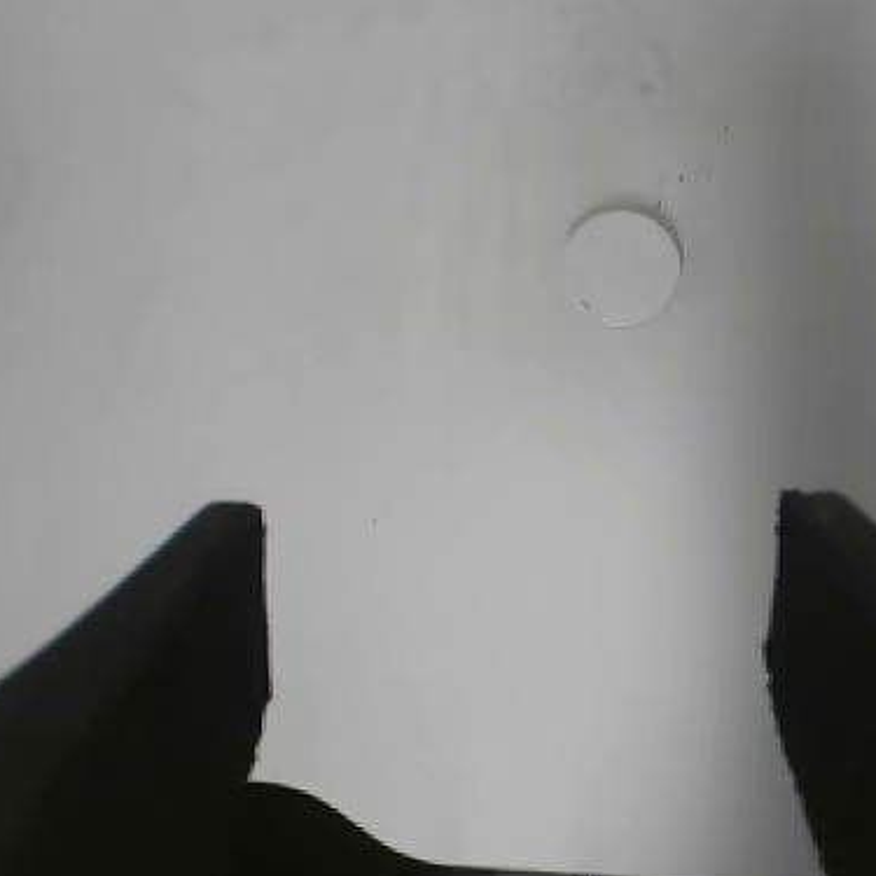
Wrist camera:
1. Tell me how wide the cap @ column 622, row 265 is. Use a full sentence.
The real width of the cap @ column 622, row 265 is roughly 3.7 cm.
